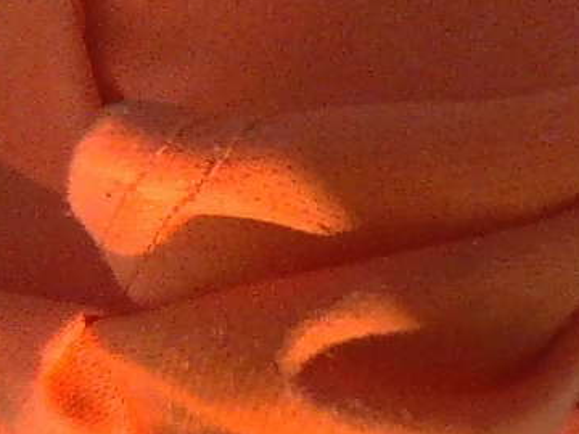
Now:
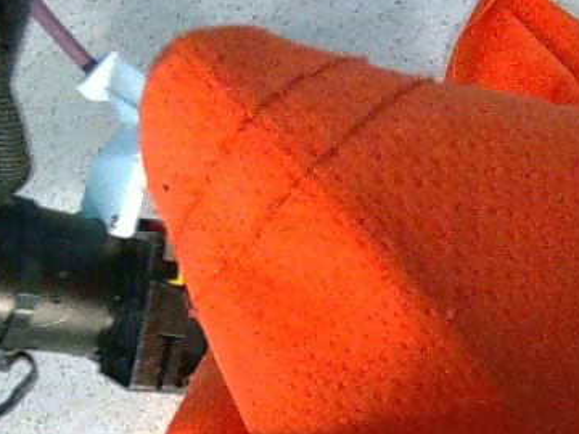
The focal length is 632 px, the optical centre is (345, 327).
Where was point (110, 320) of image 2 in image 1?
out of view
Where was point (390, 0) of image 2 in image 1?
out of view
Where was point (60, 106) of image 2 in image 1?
out of view
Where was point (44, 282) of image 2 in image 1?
out of view
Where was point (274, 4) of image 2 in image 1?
out of view
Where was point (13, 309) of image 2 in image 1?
out of view
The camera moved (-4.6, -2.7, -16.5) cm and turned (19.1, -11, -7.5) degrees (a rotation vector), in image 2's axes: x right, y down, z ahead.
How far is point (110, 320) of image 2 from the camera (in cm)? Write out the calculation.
Same point in image 1: out of view, so can't triangulate
Depth by eye ≈ 24.2 cm
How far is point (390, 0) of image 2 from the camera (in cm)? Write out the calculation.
Same point in image 1: out of view, so can't triangulate
Depth by eye ≈ 40.9 cm
